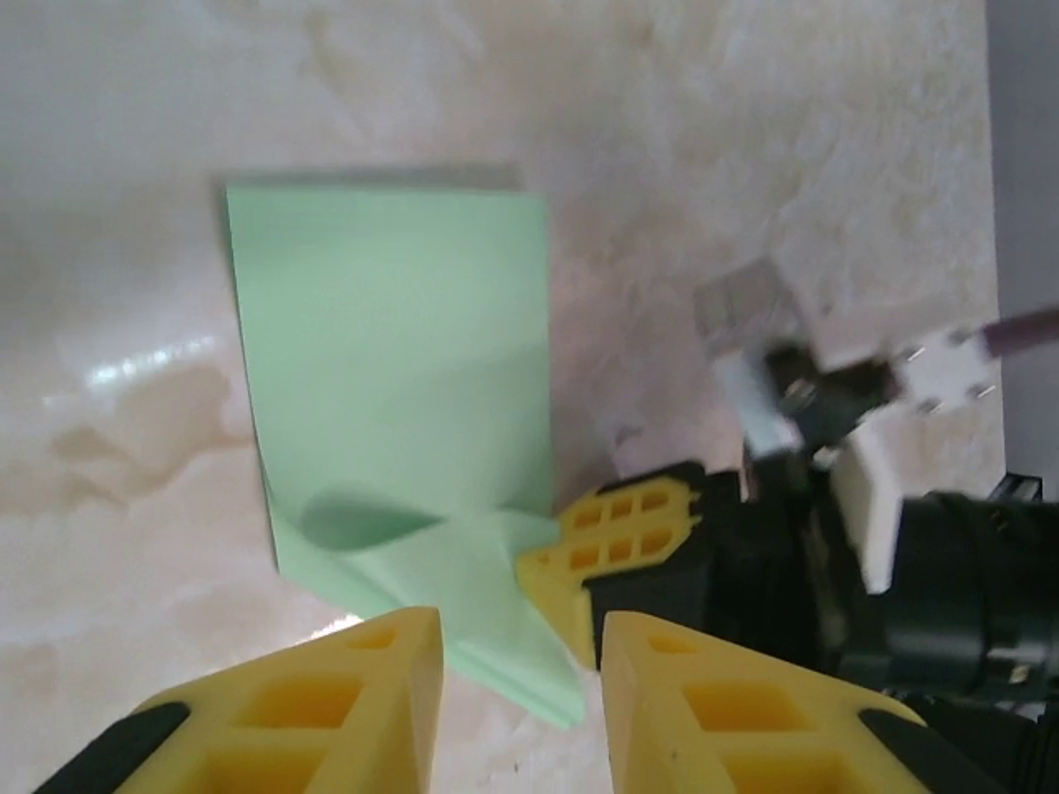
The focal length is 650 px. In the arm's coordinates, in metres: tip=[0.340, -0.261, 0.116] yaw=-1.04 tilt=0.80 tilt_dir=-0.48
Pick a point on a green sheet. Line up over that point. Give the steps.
Green sheet: pixel (394, 305)
Going straight down, the gripper lands at: (266, 512)
Offset right in the picture ≈ 0.038 m
Offset up in the picture ≈ 0.057 m
Picture right, in the arm's axes = (cos(yaw), sin(yaw)) = (cos(-1.04), sin(-1.04)) = (0.506, -0.862)
Picture up, in the arm's axes = (-sin(yaw), cos(yaw)) = (0.862, 0.506)
Move = offset right × picture right + offset up × picture up = 0.038 × (0.506, -0.862) + 0.057 × (0.862, 0.506) = (0.068, -0.004) m
Target = tip + move = (0.340, -0.261) + (0.068, -0.004) = (0.408, -0.265) m
Distance to move = √(0.068² + (-0.004)²) = 0.068 m
Lined up before the move (within 0.02 m)? 0.068 ≥ 0.02, so no
